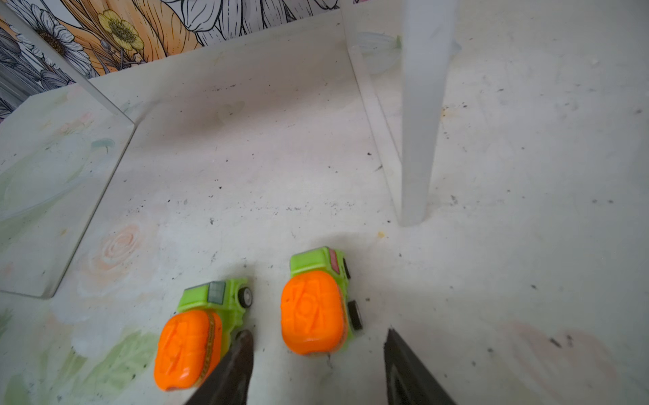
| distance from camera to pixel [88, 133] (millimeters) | 321 |
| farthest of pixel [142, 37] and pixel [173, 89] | pixel [142, 37] |
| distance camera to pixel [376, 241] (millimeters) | 135 |
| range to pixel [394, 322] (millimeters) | 112 |
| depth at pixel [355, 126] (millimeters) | 185 |
